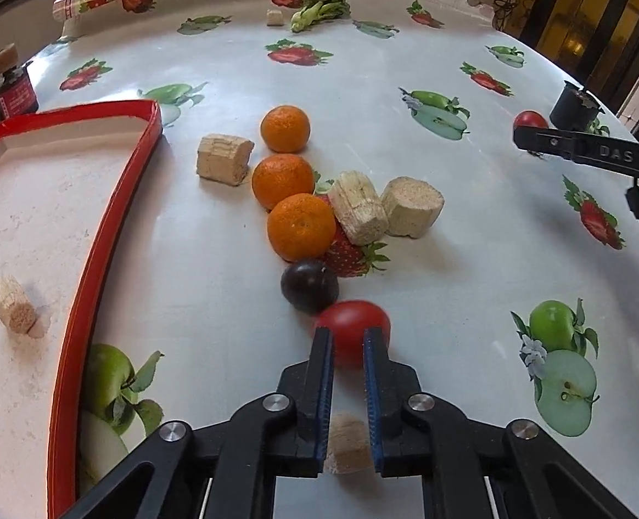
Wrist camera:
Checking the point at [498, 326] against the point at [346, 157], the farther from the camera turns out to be the point at [346, 157].
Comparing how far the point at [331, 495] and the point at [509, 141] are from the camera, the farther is the point at [509, 141].
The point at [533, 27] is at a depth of 99 centimetres.
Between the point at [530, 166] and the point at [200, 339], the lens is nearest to the point at [200, 339].
